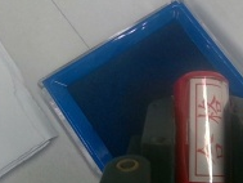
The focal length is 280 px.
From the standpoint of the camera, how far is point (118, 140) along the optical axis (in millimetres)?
130

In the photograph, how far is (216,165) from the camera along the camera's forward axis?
8.4 centimetres

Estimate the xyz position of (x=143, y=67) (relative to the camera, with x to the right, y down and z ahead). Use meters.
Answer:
(0.011, -0.012, 0.140)

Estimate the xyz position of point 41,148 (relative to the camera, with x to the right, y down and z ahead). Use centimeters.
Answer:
(-3.8, 2.8, 14.5)

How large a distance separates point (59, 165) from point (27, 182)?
0.02 m

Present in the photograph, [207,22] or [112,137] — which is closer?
[112,137]

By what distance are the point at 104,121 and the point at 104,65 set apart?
0.092ft

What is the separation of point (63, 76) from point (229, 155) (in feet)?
0.29

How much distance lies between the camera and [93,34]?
165 millimetres

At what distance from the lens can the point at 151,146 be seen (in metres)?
0.07

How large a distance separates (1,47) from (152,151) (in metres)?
0.12

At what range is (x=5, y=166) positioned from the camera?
0.473ft

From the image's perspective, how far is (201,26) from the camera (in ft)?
0.46

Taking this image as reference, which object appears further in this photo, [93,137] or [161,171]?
[93,137]

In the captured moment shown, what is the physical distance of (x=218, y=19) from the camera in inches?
6.30

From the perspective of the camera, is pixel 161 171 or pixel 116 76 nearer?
pixel 161 171

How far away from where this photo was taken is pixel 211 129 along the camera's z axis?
3.39 inches

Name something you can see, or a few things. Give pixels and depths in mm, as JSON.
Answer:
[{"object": "blue-lined tray", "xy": [116, 86], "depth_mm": 138}, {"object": "red cylindrical stamp", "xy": [200, 138], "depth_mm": 86}]
